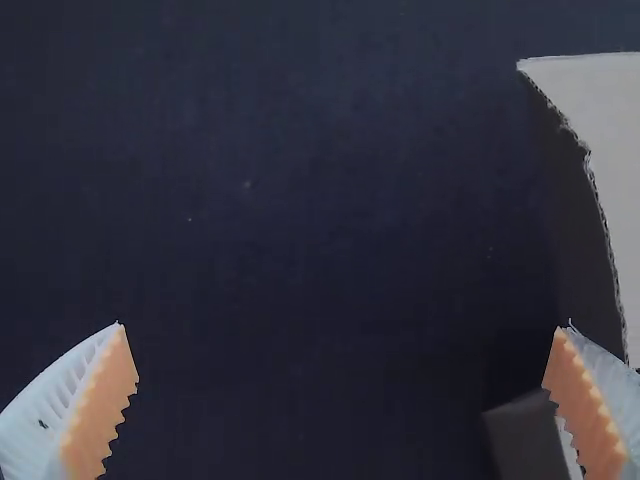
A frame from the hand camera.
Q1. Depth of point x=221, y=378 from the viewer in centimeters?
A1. I'd estimate 26.7cm.

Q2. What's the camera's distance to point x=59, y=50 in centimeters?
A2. It's 31.4cm away.

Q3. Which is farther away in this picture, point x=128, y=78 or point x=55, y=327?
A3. Farther: point x=128, y=78

